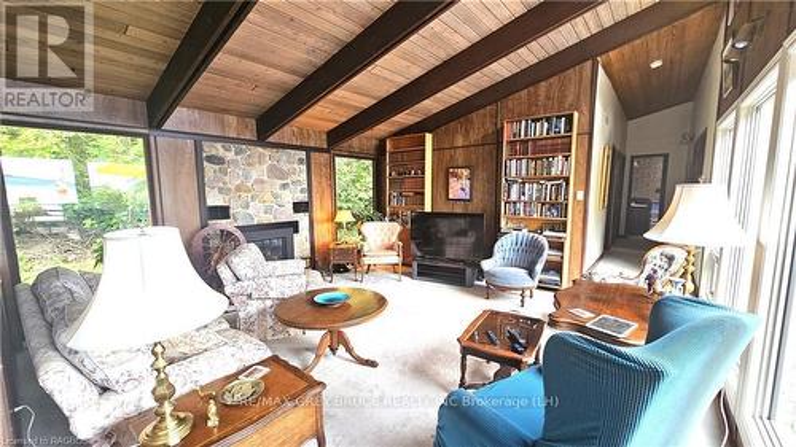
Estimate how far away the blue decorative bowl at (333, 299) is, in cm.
263.5
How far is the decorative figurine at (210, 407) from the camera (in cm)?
119.2
